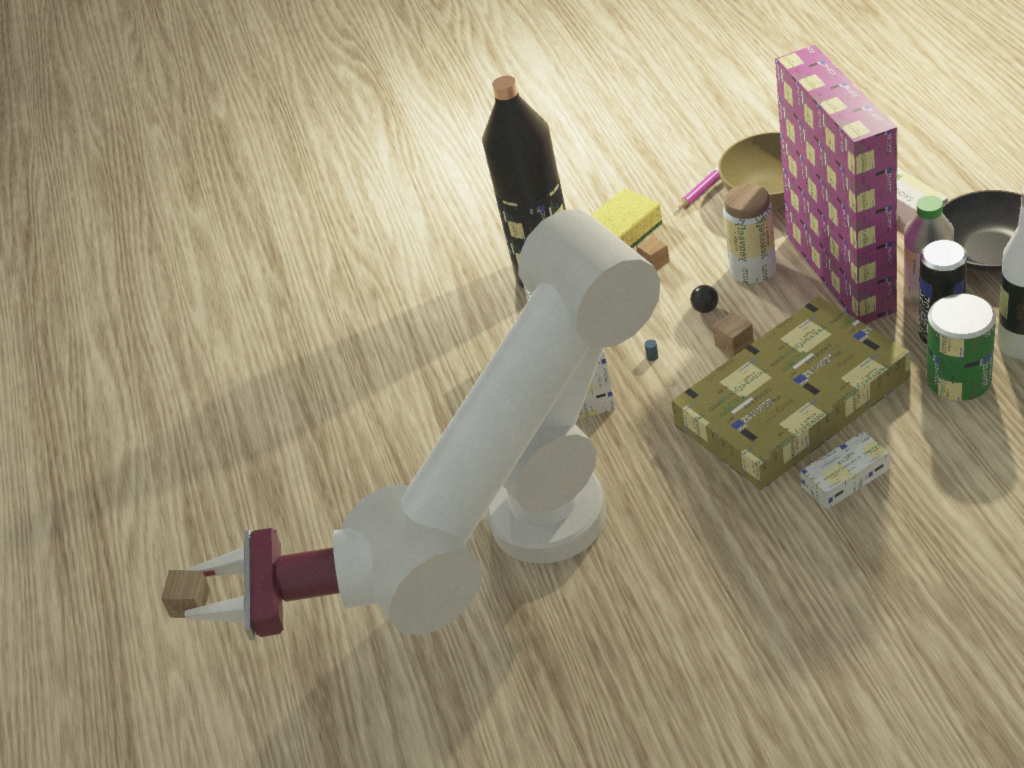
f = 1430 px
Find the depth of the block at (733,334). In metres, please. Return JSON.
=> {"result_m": 1.78}
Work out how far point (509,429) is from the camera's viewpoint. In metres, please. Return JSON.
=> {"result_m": 1.42}
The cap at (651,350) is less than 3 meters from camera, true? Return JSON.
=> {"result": true}
